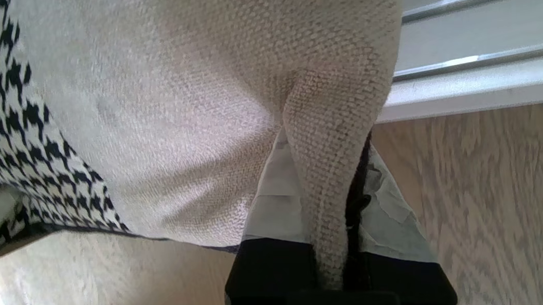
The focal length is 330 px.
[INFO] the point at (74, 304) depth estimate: 713 mm.
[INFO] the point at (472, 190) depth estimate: 301 mm.
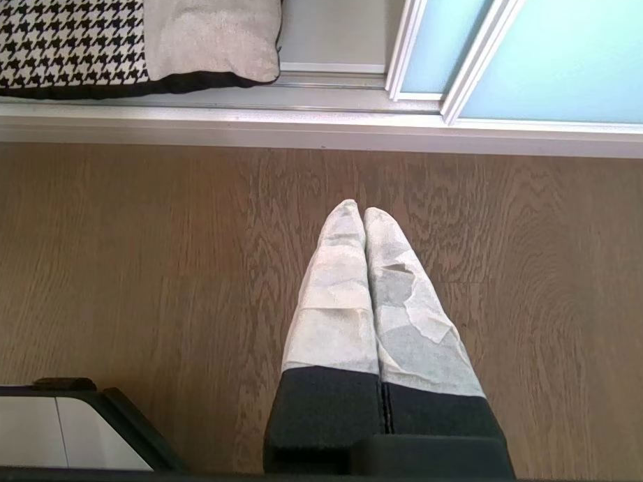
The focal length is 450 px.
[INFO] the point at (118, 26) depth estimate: 578 mm.
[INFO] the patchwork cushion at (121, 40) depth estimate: 580 mm.
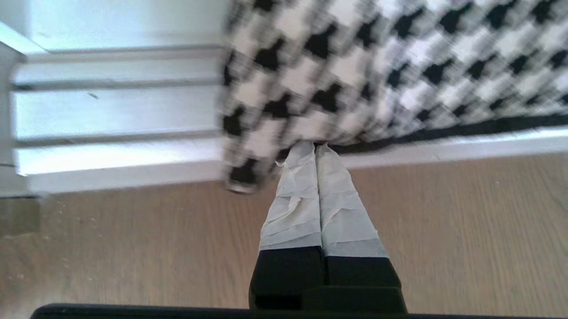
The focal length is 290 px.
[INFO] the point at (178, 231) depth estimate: 278 mm.
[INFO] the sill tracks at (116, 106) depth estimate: 213 mm.
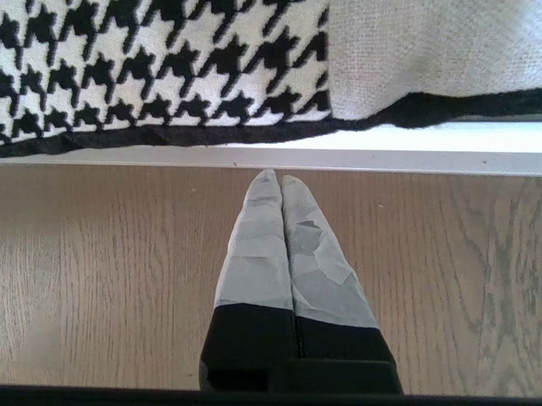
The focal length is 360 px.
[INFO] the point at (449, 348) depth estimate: 298 mm.
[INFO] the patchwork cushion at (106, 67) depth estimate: 153 mm.
